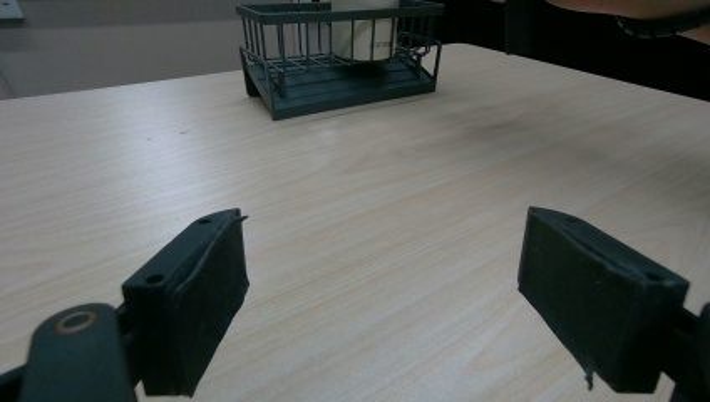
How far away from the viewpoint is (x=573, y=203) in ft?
0.90

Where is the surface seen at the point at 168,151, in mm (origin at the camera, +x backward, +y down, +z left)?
(-330, -45, 170)

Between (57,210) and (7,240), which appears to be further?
(57,210)

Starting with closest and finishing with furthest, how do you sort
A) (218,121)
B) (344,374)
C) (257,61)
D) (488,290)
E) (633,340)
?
1. (633,340)
2. (344,374)
3. (488,290)
4. (218,121)
5. (257,61)

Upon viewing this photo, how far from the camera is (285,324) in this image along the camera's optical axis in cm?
17.9

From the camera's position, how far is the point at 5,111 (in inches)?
15.73

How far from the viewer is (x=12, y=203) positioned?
257mm

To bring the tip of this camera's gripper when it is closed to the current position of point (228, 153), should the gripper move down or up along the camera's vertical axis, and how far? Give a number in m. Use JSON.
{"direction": "up", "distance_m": 0.051}

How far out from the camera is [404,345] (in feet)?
0.56

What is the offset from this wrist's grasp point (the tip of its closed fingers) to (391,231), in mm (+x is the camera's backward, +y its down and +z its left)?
(-127, 13, -14)

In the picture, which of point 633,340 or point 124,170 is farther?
point 124,170

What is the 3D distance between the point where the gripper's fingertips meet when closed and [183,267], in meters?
0.06

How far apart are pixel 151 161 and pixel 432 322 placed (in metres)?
0.27

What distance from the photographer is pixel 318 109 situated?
414mm

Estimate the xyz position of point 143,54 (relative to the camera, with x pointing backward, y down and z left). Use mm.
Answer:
(-1441, -587, 847)

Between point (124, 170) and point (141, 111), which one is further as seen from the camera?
point (141, 111)

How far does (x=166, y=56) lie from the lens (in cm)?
149.7

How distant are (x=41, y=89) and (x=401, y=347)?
1667mm

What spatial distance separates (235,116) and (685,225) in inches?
16.18

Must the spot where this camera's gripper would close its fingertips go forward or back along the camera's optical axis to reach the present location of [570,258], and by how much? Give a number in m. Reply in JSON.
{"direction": "back", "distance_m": 0.035}

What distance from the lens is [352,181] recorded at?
0.29 m

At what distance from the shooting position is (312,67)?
45.8cm

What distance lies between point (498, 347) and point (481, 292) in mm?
34

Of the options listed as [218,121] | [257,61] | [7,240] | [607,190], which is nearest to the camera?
[7,240]

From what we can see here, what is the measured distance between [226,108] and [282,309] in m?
0.31

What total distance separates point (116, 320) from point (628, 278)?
89mm

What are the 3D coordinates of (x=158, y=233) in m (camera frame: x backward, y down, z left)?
(-0.234, 0.021, 0.127)
